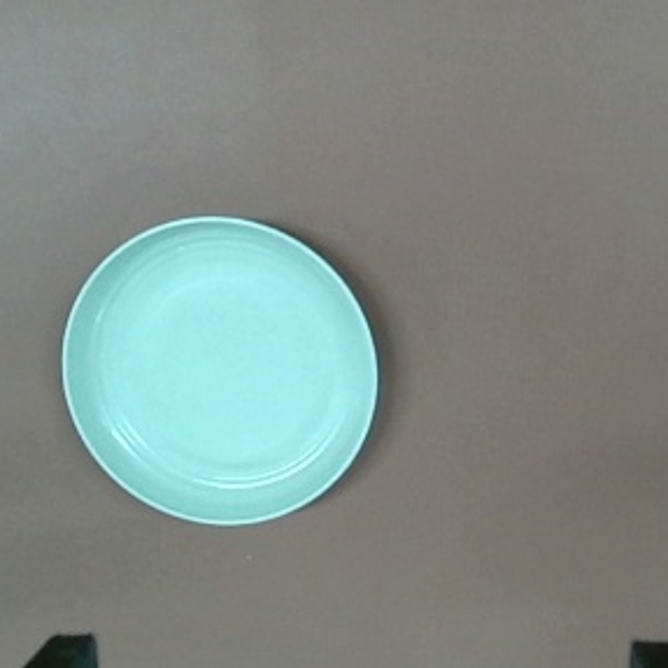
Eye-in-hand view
Give your best guess for how wide the green plate near (219, 368) is. Answer in centimetres. Round it. Leave out the unit.
20

Quick one: depth of the green plate near (219, 368), in centimetres? Round it. Leave out the unit.
58

